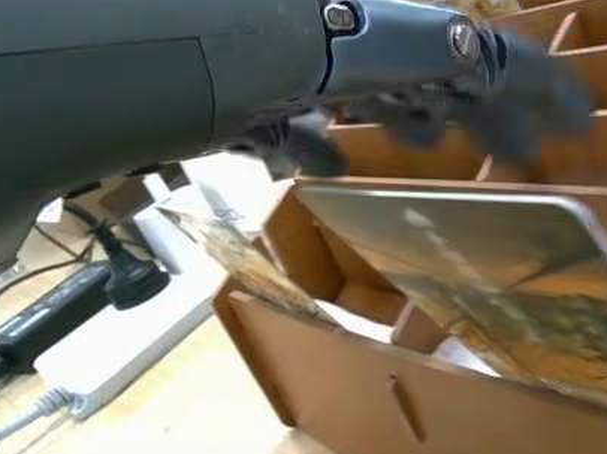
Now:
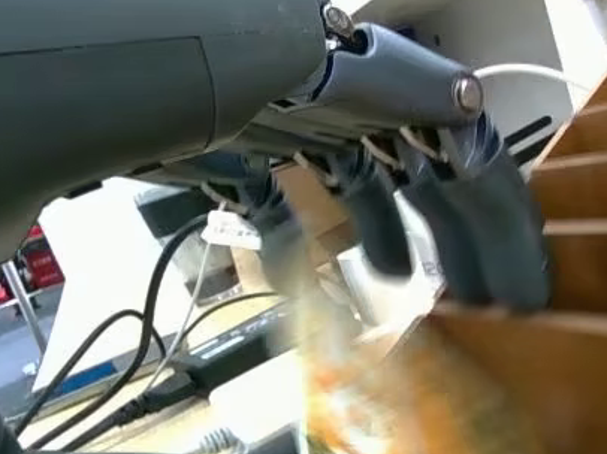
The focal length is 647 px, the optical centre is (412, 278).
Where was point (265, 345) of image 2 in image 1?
[73, 312]
